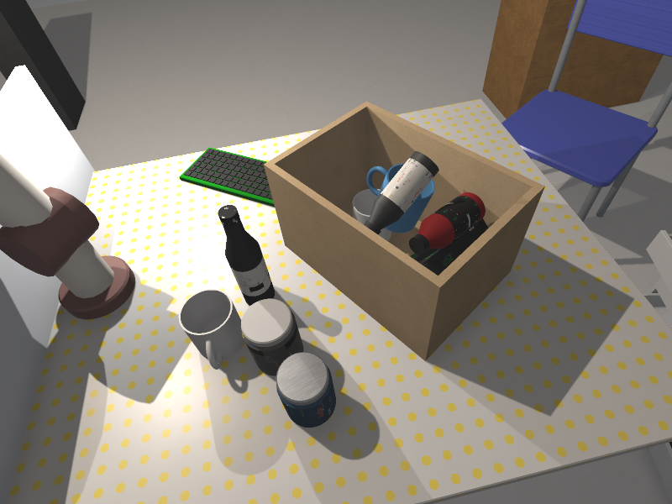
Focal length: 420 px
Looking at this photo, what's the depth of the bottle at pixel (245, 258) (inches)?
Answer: Approximately 27.4in
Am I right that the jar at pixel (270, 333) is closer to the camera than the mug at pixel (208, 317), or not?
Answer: Yes
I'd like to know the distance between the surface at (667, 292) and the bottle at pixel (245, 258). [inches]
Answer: Approximately 52.8in
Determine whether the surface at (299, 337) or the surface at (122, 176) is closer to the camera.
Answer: The surface at (299, 337)
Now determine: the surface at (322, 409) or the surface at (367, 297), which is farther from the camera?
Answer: The surface at (367, 297)
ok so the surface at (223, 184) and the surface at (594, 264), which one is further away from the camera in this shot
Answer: The surface at (223, 184)
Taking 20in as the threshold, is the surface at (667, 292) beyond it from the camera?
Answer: Yes
